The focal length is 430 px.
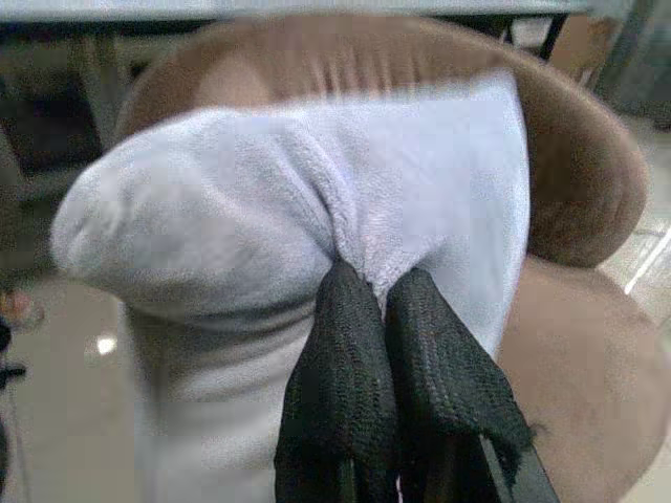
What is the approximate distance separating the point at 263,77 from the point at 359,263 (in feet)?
1.91

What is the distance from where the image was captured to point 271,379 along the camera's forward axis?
11.3cm

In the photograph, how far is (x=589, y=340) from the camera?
2.089ft

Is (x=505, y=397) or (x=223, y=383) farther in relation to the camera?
(x=223, y=383)

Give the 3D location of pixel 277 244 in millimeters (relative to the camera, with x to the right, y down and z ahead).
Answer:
(-14, -1, 100)

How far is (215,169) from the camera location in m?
0.10

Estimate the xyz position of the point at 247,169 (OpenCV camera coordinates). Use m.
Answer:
(-0.022, -0.019, 0.102)

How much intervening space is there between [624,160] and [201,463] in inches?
32.87

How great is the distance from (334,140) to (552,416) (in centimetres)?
54.7

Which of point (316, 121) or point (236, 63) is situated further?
point (236, 63)

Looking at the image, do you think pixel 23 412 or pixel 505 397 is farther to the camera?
pixel 23 412

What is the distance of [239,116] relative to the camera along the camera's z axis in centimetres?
10.8

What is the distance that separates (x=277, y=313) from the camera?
0.359 ft

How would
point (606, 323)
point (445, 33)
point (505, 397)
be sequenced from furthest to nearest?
point (445, 33)
point (606, 323)
point (505, 397)

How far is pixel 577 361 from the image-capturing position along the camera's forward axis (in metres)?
0.60

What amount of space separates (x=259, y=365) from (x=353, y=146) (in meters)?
0.06

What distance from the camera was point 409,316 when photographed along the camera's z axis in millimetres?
75

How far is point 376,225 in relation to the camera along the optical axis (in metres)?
0.10

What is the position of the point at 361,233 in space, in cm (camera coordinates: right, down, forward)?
(0.5, -0.4, 9.8)

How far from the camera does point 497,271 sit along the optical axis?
0.494ft

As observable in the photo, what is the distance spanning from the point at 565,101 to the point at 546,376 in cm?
49.0

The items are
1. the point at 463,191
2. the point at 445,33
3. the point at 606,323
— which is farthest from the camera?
the point at 445,33
